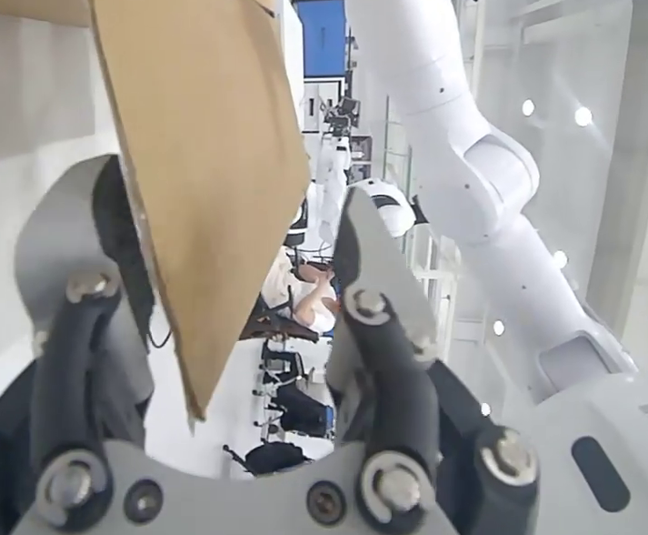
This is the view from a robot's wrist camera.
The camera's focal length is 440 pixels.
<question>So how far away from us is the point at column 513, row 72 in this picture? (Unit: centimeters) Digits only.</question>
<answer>676.6</answer>
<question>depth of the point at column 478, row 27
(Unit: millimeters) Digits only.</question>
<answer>6577</answer>
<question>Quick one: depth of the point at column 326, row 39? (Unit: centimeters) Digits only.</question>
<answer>599.4</answer>
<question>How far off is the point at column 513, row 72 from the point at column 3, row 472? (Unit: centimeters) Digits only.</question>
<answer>789.7</answer>
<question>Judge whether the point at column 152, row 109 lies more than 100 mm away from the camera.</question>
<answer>No</answer>
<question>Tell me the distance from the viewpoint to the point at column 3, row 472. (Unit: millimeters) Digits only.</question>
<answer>63</answer>
